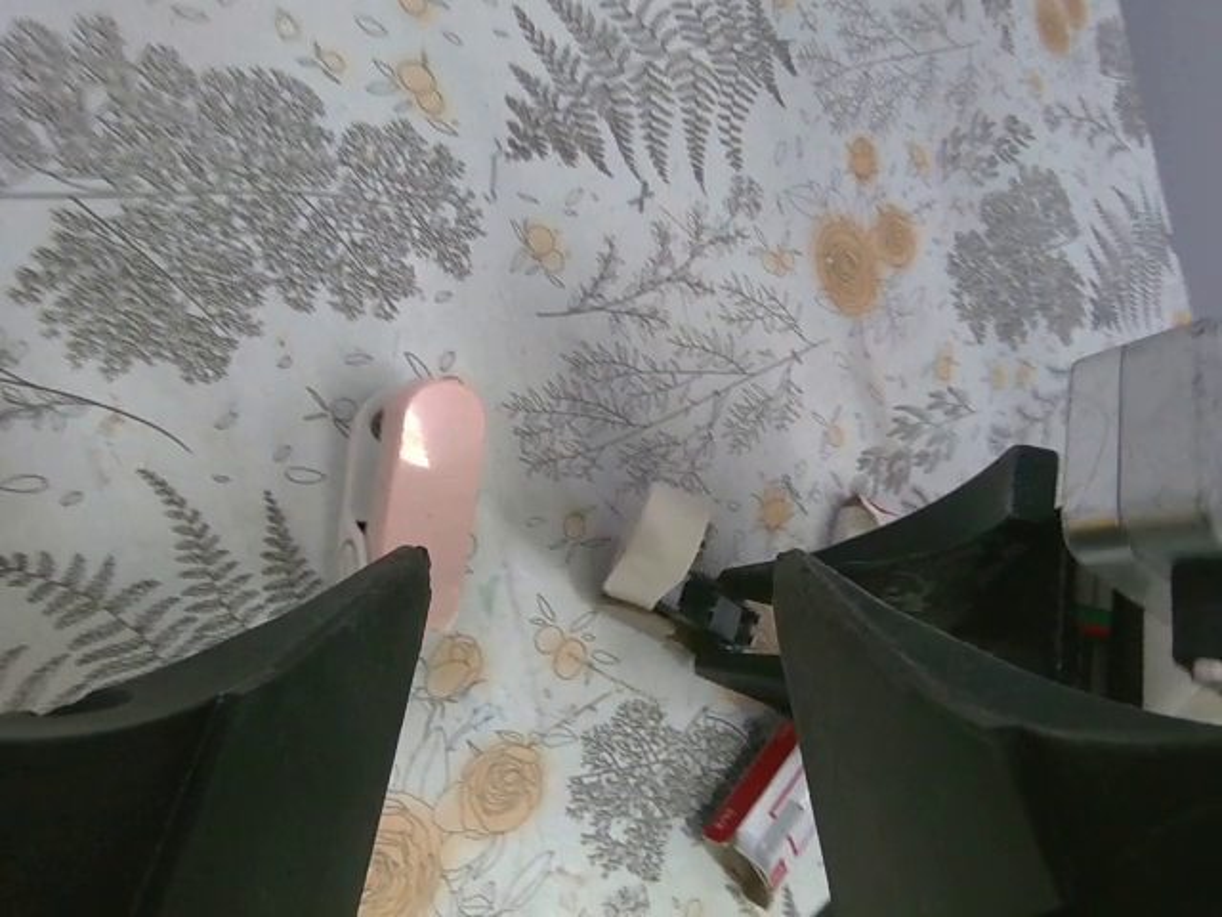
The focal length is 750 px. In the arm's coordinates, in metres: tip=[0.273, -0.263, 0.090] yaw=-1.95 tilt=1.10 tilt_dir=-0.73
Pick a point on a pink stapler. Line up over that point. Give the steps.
Pink stapler: at (417, 434)
Where the gripper would land: (442, 558)
Offset right in the picture ≈ -0.023 m
Offset up in the picture ≈ 0.030 m
Picture right, in the arm's axes = (cos(yaw), sin(yaw)) = (cos(-1.95), sin(-1.95)) = (-0.370, -0.929)
Picture up, in the arm's axes = (-sin(yaw), cos(yaw)) = (0.929, -0.370)
Move = offset right × picture right + offset up × picture up = -0.023 × (-0.370, -0.929) + 0.030 × (0.929, -0.370) = (0.036, 0.010) m
Goal = tip + move = (0.273, -0.263) + (0.036, 0.010) = (0.309, -0.253) m
Distance to move = √(0.036² + 0.010²) = 0.037 m
Lined up to begin with (within 0.02 m)? 0.037 ≥ 0.02, so no
